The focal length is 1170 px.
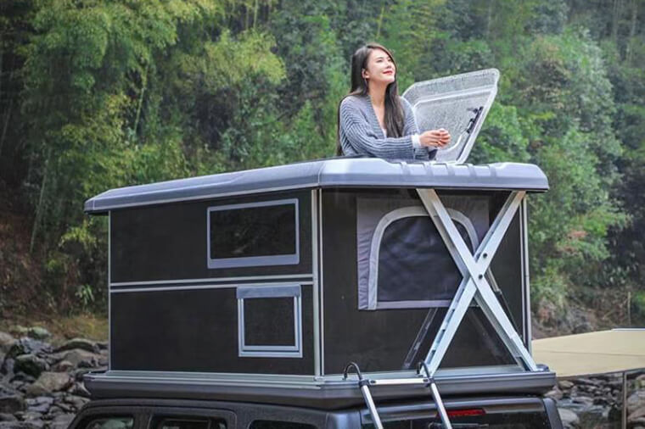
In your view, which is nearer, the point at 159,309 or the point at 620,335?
the point at 159,309

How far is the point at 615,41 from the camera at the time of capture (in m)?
21.5

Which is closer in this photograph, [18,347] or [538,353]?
[538,353]

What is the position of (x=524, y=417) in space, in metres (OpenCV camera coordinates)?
(0.73, 0.73, 4.21)

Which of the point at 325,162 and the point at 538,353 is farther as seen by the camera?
the point at 538,353

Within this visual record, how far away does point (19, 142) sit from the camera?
16766mm

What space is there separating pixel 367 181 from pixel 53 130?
13353mm

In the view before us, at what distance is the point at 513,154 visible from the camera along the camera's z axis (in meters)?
19.8

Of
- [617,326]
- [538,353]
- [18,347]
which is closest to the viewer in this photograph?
[538,353]

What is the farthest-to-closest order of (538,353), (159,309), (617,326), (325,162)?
(617,326) > (538,353) > (159,309) > (325,162)

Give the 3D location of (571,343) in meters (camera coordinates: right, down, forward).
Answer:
(1.86, 0.96, 8.70)

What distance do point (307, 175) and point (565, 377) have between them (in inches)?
160

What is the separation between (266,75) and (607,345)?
10930mm

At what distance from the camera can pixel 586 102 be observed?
20.9 metres

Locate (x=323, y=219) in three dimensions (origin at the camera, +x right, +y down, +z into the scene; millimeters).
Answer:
(4, 16, 4047)

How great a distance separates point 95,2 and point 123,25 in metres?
0.49

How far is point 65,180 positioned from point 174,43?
2602 mm

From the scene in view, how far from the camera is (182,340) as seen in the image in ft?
15.1

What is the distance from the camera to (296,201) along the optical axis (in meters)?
4.08

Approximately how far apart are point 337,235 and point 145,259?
1.09 metres

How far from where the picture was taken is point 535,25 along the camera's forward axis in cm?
2092

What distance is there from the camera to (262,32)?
1867cm

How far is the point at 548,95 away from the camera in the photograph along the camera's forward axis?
2075cm
